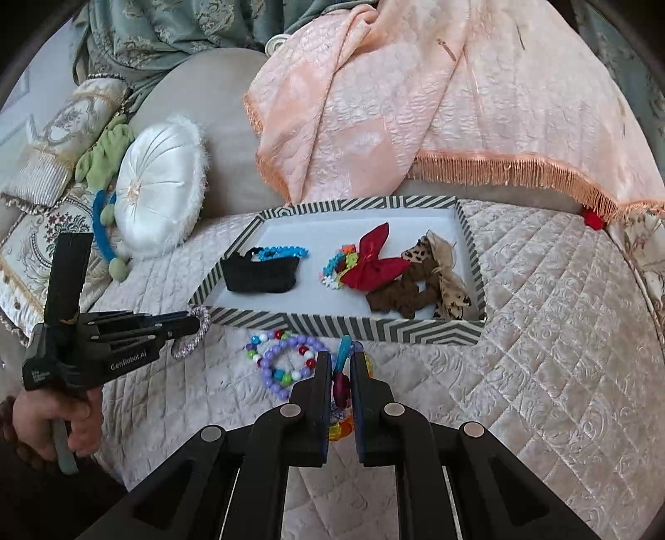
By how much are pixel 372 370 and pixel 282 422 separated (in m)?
0.159

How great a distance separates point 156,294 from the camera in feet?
1.342

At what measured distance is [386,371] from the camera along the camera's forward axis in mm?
212

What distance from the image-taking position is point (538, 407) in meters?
0.145

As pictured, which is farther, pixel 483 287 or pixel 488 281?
pixel 488 281

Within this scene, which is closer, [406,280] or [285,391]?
[285,391]

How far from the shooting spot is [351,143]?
394mm

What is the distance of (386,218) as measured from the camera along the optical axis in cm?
38.0

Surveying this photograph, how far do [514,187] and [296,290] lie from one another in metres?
0.410

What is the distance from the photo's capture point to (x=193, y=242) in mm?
525

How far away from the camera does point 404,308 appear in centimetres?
23.8

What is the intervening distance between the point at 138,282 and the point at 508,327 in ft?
2.258

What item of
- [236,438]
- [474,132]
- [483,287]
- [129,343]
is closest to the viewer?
[236,438]

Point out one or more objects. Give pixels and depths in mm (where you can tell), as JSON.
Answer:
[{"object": "amber bead bracelet", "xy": [341, 428]}, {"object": "quilted bed", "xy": [540, 353], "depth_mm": 176}]

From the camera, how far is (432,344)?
8.60 inches

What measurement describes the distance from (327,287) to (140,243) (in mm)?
539

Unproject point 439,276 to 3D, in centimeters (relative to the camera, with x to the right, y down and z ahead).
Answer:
(10.2, -1.8, 23.4)

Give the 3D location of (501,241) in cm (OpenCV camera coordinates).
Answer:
(22.8, -7.3, 29.2)
